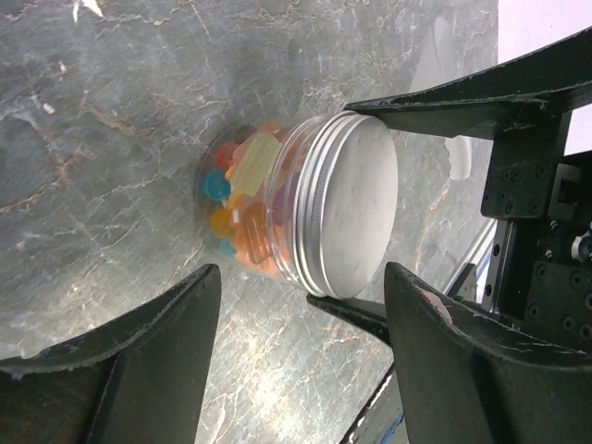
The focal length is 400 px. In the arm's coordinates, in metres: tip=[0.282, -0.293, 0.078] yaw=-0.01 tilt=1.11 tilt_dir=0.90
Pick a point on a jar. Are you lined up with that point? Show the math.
Jar: pixel (298, 180)
Where the gripper would land if lowered vertically: (190, 253)
Gap right in the picture ≈ 0.008 m
Gap up in the picture ≈ 0.034 m
Picture right, in the arm's axes = (cos(yaw), sin(yaw)) = (cos(-0.01), sin(-0.01)) = (1.000, -0.010)
Picture up, in the arm's axes = (-sin(yaw), cos(yaw)) = (0.010, 1.000)
Move = gap right · picture right + gap up · picture up = 0.008 · (1.000, -0.010) + 0.034 · (0.010, 1.000) = (0.008, 0.034) m
New position = tip + move = (0.282, -0.293) + (0.008, 0.034) = (0.290, -0.259) m
Length of the move = √(0.008² + 0.034²) = 0.035 m
Lined up (within 0.02 m)? 0.035 ≥ 0.02, so no
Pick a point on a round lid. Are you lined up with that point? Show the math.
Round lid: pixel (347, 198)
Where the gripper would land if lowered vertically: (190, 253)
Gap right in the picture ≈ 0.027 m
Gap up in the picture ≈ 0.027 m
Picture right, in the arm's axes = (cos(yaw), sin(yaw)) = (cos(-0.01), sin(-0.01)) = (1.000, -0.010)
Picture up, in the arm's axes = (-sin(yaw), cos(yaw)) = (0.010, 1.000)
Move = gap right · picture right + gap up · picture up = 0.027 · (1.000, -0.010) + 0.027 · (0.010, 1.000) = (0.027, 0.027) m
New position = tip + move = (0.282, -0.293) + (0.027, 0.027) = (0.309, -0.266) m
Length of the move = √(0.027² + 0.027²) = 0.038 m
Lined up (within 0.02 m)? 0.038 ≥ 0.02, so no
